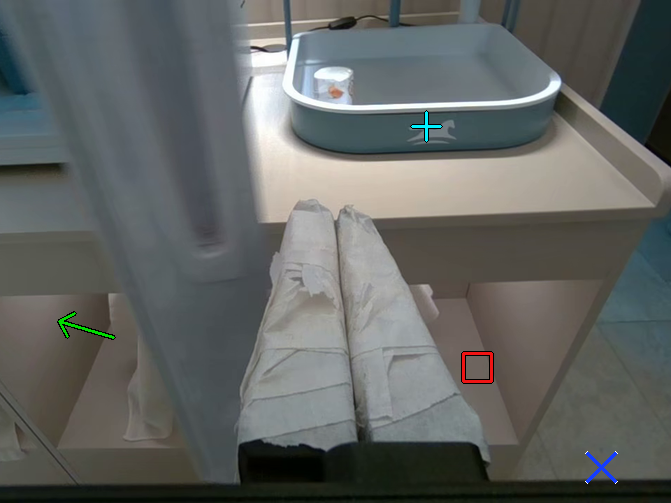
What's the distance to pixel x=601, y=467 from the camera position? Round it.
Roughly 1.18 m.
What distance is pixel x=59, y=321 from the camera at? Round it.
Roughly 0.79 m.
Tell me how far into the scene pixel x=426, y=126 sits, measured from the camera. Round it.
Roughly 0.54 m.
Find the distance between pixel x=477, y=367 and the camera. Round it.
Roughly 0.91 m.
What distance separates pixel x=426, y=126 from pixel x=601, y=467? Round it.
Roughly 1.08 m.
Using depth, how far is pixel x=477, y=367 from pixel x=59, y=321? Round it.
Roughly 0.79 m.
